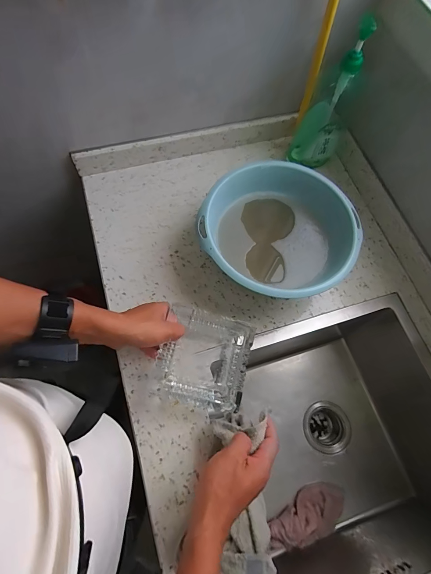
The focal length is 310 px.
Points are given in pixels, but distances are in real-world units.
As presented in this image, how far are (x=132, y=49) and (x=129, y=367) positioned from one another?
1.714 feet

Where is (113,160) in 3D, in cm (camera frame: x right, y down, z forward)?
(-21.9, -27.2, 66.2)

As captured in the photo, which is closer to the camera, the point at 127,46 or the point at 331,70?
the point at 127,46

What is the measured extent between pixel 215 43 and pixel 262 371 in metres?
0.665

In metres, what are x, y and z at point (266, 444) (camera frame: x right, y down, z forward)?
(0.066, 0.204, 0.401)

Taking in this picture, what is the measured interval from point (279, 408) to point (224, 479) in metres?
0.387

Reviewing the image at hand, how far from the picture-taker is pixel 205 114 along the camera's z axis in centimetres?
65.5

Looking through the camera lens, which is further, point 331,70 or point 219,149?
point 219,149

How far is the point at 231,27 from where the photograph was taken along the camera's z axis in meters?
0.519

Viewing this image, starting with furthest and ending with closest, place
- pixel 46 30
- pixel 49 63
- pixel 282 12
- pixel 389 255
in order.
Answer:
1. pixel 389 255
2. pixel 282 12
3. pixel 49 63
4. pixel 46 30

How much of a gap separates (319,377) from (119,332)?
1.794ft

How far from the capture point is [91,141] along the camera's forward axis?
0.623 m

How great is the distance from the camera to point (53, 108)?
540mm

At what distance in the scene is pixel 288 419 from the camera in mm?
701

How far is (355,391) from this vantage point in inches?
30.51

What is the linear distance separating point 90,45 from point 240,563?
2.509 ft

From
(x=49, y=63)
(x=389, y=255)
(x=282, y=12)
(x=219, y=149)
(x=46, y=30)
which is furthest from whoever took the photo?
(x=219, y=149)

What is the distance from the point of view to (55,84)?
0.506 meters

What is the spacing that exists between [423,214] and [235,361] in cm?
50.0

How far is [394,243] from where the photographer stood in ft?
2.169

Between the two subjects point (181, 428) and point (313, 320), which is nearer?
point (181, 428)

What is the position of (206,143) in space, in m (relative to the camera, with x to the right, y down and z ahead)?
(-0.022, -0.331, 0.713)

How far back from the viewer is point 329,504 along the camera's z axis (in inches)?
26.16
